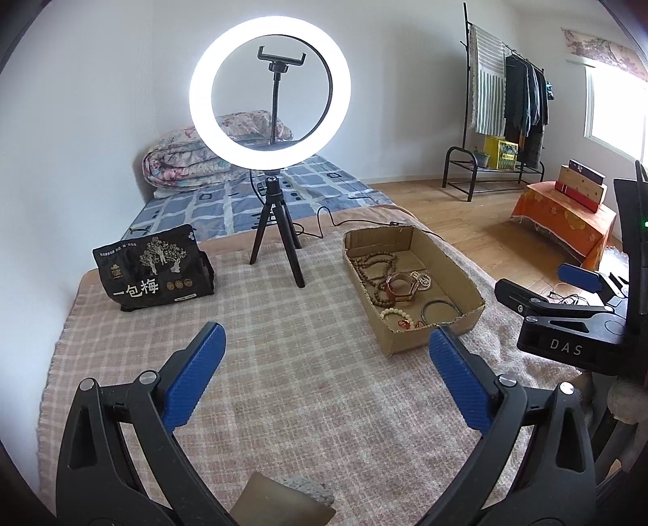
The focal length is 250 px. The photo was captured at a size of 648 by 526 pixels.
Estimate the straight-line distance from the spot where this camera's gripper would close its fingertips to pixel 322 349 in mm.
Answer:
234

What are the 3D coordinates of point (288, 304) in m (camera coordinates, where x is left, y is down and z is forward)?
(0.063, 0.086, 0.422)

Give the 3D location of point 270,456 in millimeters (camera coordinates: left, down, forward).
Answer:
(62, 229, 209)

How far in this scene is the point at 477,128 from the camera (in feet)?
4.887

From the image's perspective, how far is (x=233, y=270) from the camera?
50.5 cm

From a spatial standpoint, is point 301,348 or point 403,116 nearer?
point 301,348

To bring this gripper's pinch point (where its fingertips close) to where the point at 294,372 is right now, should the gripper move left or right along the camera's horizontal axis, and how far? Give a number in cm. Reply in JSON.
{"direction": "left", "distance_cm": 4.0}

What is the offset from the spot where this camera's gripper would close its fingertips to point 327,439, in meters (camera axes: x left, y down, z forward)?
(-0.003, 0.177, 0.099)

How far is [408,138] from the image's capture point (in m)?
1.822

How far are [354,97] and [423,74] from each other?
0.682m

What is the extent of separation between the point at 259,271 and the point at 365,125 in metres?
1.600

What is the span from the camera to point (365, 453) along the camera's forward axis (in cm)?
21.2

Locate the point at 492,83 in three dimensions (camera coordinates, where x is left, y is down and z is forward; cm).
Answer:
(-134.4, -137.4, 130.0)

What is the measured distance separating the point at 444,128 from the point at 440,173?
443 millimetres

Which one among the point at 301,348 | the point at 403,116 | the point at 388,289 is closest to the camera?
the point at 301,348

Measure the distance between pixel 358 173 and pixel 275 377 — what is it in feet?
5.867

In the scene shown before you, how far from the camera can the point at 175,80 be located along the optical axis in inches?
41.50

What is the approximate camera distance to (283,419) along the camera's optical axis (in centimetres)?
25.1

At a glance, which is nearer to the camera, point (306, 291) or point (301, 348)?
point (301, 348)

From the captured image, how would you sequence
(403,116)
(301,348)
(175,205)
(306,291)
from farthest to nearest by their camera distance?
(403,116) → (175,205) → (306,291) → (301,348)

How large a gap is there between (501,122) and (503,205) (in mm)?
752

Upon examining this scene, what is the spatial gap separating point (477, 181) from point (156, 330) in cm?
259.5

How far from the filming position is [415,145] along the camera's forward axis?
6.149 feet

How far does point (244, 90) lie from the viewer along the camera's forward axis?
1269 mm

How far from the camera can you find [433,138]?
6.145 ft

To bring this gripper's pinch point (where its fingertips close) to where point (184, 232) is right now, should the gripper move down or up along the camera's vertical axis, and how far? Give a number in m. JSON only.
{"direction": "up", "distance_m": 0.073}

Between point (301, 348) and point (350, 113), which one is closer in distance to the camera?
point (301, 348)
